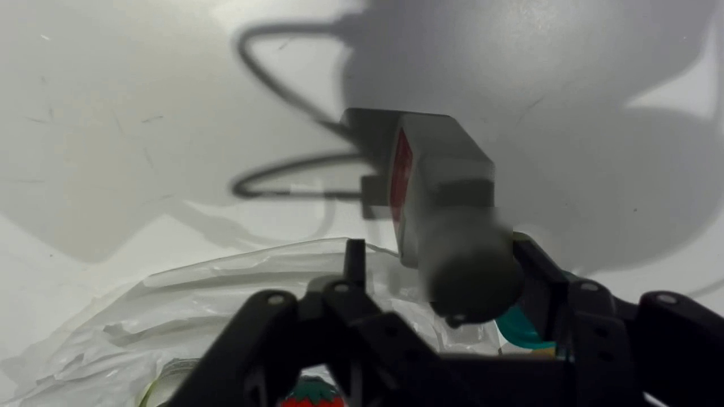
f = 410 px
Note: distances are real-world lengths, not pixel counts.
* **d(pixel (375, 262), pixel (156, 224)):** 13.4 cm
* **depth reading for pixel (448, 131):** 19.8 cm
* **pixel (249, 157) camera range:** 23.2 cm
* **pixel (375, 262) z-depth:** 25.8 cm
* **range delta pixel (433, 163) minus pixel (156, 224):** -8.4 cm
